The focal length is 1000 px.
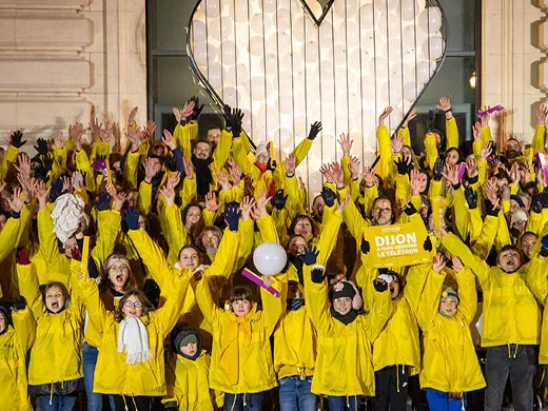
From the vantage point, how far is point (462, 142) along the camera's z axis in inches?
468

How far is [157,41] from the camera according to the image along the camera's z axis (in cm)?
1200

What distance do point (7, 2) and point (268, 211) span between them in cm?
466

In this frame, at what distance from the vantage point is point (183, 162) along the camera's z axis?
9.89 meters

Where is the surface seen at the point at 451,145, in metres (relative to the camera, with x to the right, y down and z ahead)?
(1.92, -0.64, 10.78)

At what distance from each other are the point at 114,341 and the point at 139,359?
245 millimetres

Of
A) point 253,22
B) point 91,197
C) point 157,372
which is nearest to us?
point 157,372

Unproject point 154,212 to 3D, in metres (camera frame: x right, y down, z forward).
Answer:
(-1.14, 0.07, 9.65)

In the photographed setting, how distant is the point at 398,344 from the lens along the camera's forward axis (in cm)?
770

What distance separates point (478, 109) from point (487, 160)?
1.90 m

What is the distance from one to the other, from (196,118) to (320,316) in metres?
4.07

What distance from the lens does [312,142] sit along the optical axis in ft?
37.3

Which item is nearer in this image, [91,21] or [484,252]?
[484,252]

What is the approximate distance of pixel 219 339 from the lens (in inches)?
301

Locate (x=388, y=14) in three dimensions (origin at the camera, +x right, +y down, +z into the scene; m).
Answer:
(1.35, -2.26, 11.80)

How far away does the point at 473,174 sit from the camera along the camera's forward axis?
9.15m

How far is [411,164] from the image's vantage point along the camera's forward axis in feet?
32.9

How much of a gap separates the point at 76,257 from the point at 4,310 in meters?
0.67

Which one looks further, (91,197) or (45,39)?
(45,39)

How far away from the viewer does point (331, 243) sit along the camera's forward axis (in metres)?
8.22

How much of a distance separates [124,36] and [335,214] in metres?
4.69

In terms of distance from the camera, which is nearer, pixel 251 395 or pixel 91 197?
pixel 251 395

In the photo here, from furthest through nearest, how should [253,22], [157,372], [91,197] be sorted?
[253,22]
[91,197]
[157,372]
